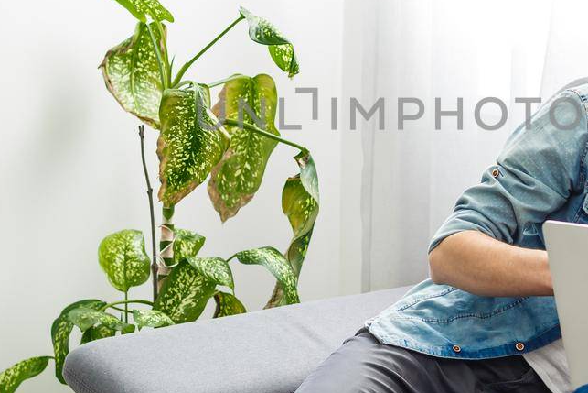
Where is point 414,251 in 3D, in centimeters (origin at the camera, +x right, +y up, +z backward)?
(29, -13, -339)

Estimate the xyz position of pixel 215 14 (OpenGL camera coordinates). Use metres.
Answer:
(-0.19, 0.43, -3.41)

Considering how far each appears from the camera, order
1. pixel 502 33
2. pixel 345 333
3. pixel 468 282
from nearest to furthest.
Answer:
pixel 468 282
pixel 345 333
pixel 502 33

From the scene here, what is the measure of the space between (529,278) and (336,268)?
1.65 m

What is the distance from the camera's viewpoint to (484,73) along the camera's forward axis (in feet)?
10.5

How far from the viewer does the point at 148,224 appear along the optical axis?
338 centimetres

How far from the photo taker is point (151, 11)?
302cm

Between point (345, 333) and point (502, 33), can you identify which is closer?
point (345, 333)

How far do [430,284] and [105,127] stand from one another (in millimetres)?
1132

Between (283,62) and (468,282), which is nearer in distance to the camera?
(468,282)

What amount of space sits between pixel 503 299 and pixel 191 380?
55cm

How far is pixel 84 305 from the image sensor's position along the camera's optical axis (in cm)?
305

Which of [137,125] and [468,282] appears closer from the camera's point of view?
[468,282]

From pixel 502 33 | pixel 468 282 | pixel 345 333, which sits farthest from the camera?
pixel 502 33

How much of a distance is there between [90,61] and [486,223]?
127 cm

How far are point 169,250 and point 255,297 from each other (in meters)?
0.50

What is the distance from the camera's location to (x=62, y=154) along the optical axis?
10.5 ft

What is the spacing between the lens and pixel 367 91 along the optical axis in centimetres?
351

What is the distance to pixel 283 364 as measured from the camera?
2.51 meters

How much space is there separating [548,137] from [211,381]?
0.70 metres

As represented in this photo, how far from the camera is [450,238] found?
2.23 m

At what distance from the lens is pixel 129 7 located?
300 cm

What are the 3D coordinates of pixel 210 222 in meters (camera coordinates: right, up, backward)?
(-0.20, -0.06, -3.49)
